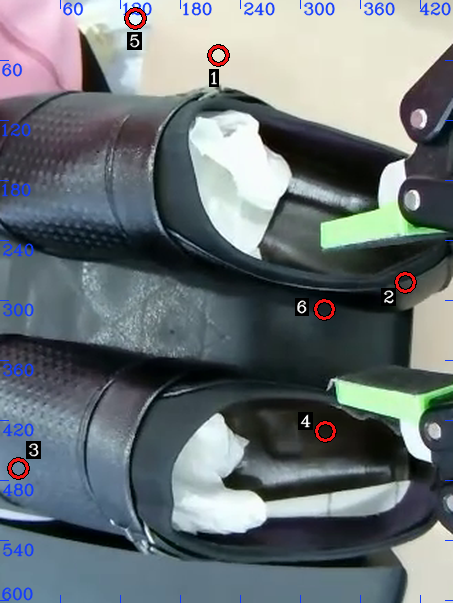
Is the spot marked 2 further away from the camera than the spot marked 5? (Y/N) N
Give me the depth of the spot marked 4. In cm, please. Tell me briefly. I'd estimate 20.8 centimetres.
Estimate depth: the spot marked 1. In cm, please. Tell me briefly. Somewhere near 37.0 centimetres.
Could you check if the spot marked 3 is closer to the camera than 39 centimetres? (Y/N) Y
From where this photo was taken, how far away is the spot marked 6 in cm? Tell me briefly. The spot marked 6 sits about 26.0 centimetres away.
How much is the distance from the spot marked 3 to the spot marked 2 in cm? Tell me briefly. 17.5 centimetres or so.
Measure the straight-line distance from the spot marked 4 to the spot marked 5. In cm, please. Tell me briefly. Around 155.0 centimetres.
